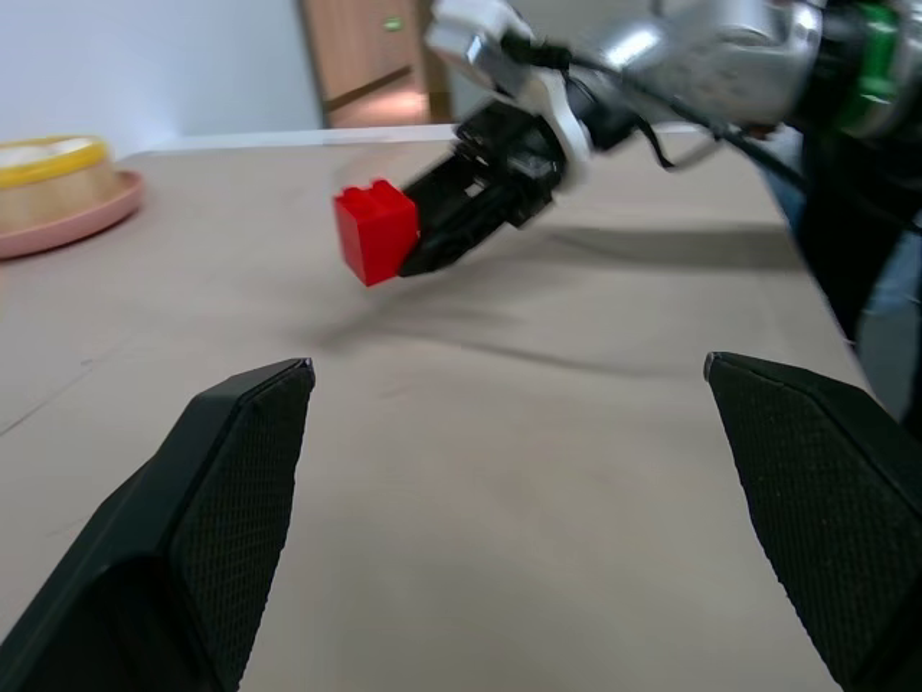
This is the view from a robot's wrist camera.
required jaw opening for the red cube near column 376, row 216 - 3.9 cm.
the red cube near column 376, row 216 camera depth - 26.4 cm.
